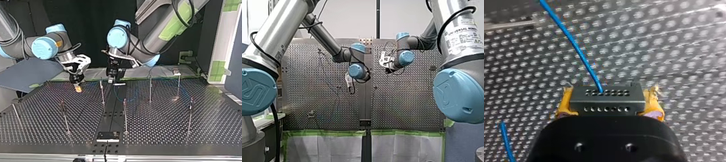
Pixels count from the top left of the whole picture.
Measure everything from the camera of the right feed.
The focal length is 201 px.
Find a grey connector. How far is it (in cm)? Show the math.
Position in the image: (605, 96)
Endpoints: (569, 101), (644, 99)
Span in the image = √((644 - 569)² + (101 - 99)²) = 75 px
Physical span ≈ 4.3 cm
Depth = focal length × physical span / span in the image = 201 × 4.3 / 75 = 11.5 cm
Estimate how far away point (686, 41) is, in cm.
27.6
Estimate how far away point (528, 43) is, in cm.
32.4
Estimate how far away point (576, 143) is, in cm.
7.4
